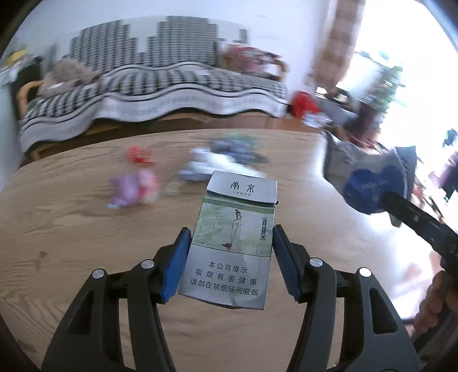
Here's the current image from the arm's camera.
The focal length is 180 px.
| estimated width of the torn white carton at (228, 264) (centimeters) | 5.4 |
